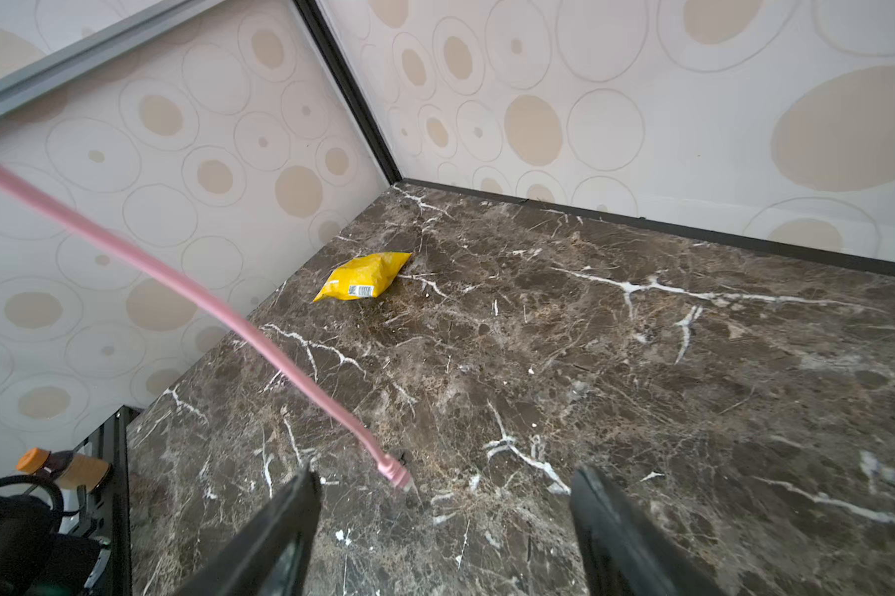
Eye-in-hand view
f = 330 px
Measured left/right from the fingertips, the yellow packet sits 4.8 inches left.
The estimated depth of the yellow packet from the camera is 20.1 inches.
